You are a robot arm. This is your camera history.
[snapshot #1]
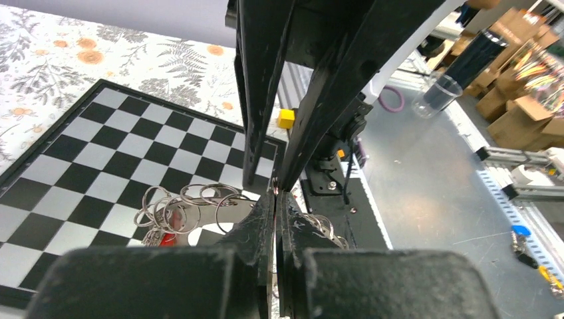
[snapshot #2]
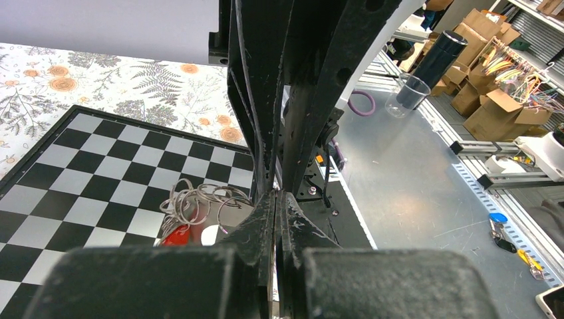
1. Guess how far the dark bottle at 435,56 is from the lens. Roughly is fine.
71 cm
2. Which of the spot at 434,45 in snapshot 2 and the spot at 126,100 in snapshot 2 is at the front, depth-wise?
the spot at 126,100 in snapshot 2
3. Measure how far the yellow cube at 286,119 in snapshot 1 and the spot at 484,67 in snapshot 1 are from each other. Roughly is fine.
53 cm
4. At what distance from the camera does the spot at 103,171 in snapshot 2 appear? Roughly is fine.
39 cm
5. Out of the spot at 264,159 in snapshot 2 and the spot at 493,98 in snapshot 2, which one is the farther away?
the spot at 493,98 in snapshot 2
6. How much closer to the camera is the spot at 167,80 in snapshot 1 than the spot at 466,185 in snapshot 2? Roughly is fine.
13 cm
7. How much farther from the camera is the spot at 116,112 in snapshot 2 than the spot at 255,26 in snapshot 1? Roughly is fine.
39 cm
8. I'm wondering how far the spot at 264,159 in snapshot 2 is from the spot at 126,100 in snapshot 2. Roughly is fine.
48 cm
